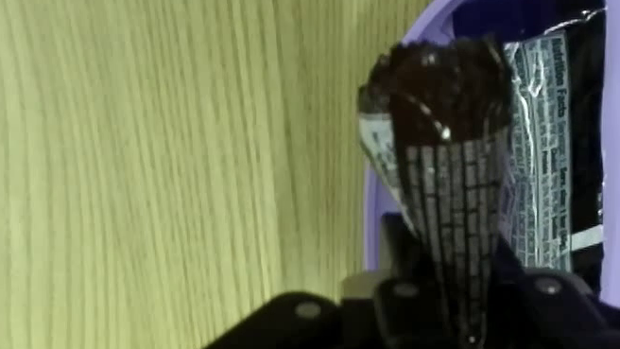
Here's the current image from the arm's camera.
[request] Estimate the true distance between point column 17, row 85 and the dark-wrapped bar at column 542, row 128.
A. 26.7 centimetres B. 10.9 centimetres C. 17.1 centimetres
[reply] C. 17.1 centimetres
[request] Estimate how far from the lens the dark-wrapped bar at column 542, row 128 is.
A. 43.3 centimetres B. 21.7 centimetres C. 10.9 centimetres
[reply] B. 21.7 centimetres
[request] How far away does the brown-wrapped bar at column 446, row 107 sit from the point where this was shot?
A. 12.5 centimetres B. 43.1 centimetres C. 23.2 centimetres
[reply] A. 12.5 centimetres
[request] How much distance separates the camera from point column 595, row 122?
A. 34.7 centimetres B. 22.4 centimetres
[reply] B. 22.4 centimetres
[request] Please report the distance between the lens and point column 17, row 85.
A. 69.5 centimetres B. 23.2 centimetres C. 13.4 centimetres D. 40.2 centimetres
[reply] B. 23.2 centimetres
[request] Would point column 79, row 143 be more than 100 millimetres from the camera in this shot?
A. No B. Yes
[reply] B. Yes
